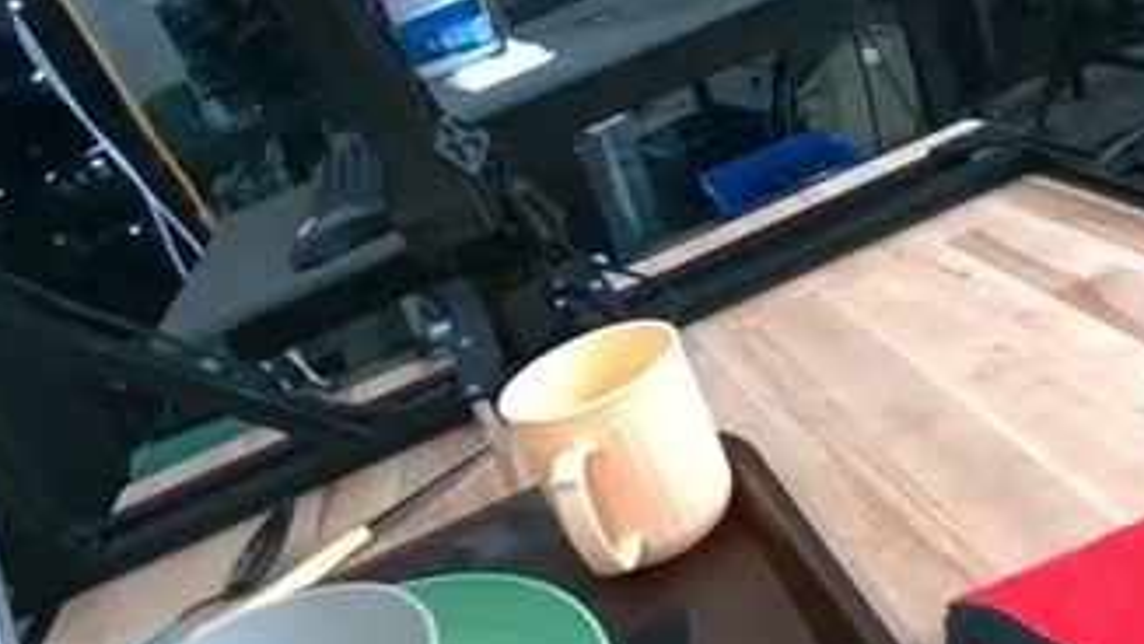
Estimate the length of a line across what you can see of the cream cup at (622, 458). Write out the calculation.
Real size ≈ 11.4 cm
Opposite edges: (576, 342), (663, 560)
Size in pixels = √((663 − 576)² + (560 − 342)²) = 235 px
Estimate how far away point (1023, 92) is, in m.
3.642
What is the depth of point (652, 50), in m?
1.064
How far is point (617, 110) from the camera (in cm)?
107.6
